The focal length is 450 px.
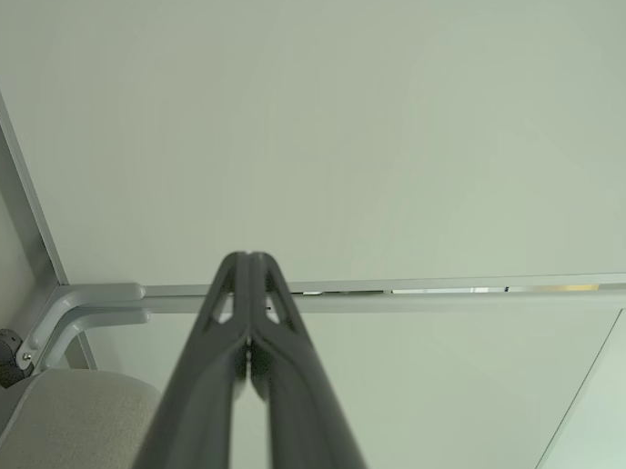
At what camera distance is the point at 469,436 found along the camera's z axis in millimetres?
1205

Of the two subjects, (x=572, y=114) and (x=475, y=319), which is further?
(x=475, y=319)

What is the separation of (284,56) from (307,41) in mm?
41

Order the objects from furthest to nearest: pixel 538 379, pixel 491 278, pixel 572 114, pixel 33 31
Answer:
pixel 538 379, pixel 491 278, pixel 572 114, pixel 33 31

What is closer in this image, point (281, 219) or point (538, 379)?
point (281, 219)

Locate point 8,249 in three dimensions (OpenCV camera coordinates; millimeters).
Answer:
(-612, 25, 802)

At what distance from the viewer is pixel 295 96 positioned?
75.0 cm

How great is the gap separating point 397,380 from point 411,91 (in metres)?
0.662

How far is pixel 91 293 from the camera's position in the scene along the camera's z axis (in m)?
0.878

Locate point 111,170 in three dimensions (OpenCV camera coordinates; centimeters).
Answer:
(-36.1, -11.9, 76.2)

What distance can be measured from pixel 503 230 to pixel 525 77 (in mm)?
280

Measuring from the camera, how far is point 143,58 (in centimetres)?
68.5

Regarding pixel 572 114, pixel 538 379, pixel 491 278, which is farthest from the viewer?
pixel 538 379

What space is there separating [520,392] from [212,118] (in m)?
0.976

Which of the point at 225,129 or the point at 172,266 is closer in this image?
the point at 225,129

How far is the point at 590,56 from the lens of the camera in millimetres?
766

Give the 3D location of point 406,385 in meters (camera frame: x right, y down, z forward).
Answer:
(0.226, 0.369, 1.093)

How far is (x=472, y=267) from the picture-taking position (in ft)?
3.128

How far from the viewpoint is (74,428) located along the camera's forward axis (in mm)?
611

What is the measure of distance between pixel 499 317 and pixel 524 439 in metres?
0.463

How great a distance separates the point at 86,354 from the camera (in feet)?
3.157

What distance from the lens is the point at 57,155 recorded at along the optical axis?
2.413 feet

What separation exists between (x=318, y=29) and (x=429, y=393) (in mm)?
857
